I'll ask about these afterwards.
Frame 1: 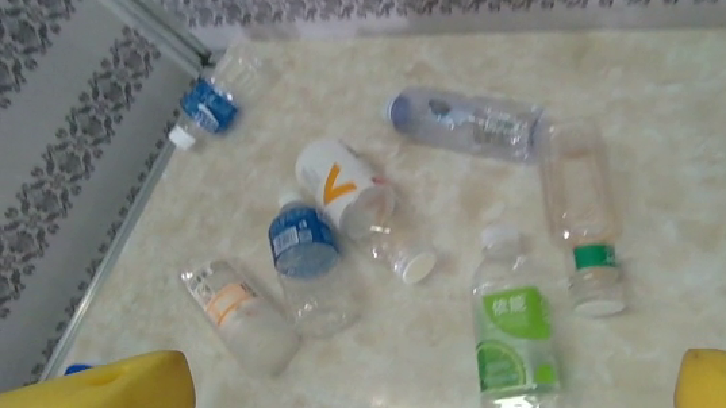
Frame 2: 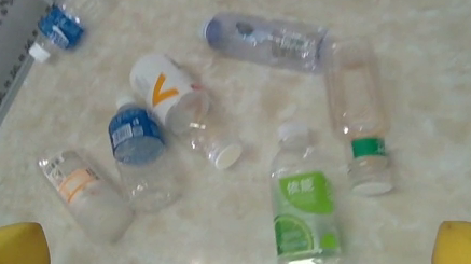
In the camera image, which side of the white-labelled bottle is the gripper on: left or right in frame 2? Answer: Left
